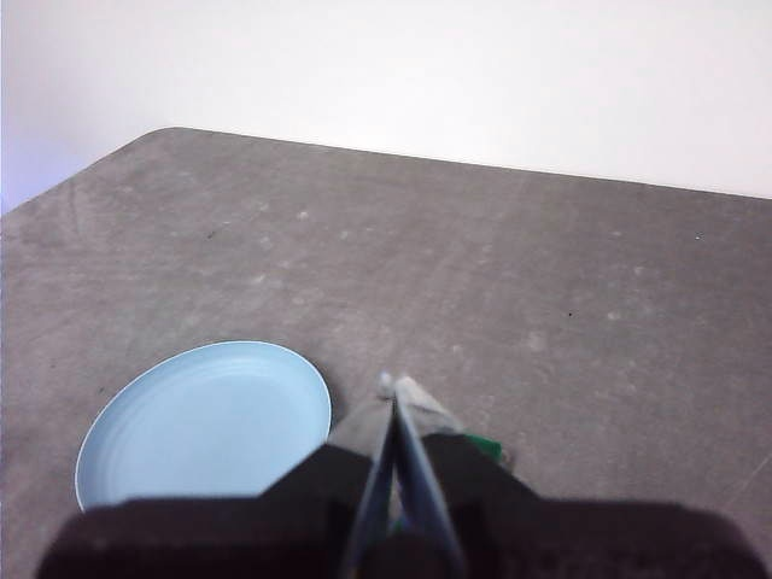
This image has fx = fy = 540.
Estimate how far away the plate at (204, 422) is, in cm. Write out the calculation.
True span ≈ 19.4 cm
Edge pixels: (89, 430), (331, 411)
Span in pixels = √((331 - 89)² + (430 - 411)²) = 243 px
Distance from the camera = focal length × true span / span in pixels = 540 × 19.4 / 243 = 43.1 cm
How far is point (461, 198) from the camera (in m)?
0.745
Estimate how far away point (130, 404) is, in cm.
47.2
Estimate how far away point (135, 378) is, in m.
0.531
